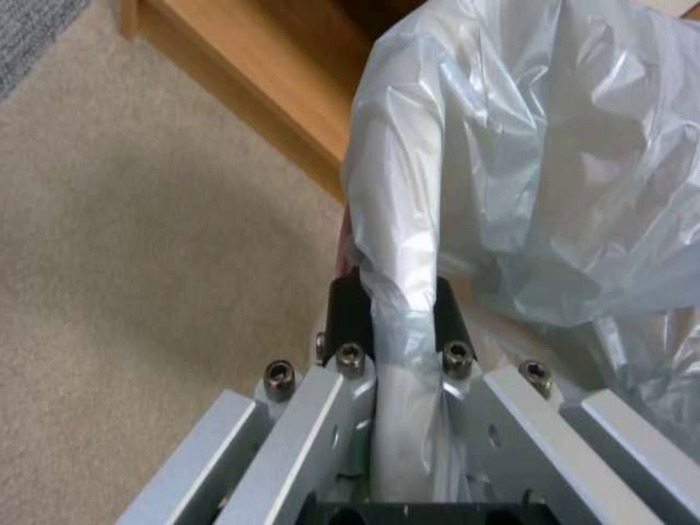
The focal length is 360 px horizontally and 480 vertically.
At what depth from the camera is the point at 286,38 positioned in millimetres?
441

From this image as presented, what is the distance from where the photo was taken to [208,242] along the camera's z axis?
15.41 inches

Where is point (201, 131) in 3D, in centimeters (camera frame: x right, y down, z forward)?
(-17.5, -11.6, 41.7)

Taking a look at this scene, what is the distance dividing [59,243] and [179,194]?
111 mm

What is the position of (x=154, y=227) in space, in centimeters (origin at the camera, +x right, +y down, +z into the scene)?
(-20.1, -2.8, 36.4)

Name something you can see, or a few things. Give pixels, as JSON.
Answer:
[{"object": "bag", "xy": [539, 183]}]

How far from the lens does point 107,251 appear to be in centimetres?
33.5

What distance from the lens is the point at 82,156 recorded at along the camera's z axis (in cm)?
34.2

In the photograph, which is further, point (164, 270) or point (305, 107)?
point (305, 107)

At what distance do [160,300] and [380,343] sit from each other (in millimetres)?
316

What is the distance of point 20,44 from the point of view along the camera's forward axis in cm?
33.5

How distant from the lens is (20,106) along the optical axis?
32.4 cm

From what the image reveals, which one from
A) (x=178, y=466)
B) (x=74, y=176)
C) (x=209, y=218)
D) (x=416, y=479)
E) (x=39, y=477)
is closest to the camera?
(x=178, y=466)

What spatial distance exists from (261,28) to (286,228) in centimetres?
18.1

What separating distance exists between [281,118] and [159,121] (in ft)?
0.44

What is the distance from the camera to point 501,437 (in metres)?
0.08

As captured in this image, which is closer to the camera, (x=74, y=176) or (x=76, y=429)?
(x=76, y=429)

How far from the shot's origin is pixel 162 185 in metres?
0.38
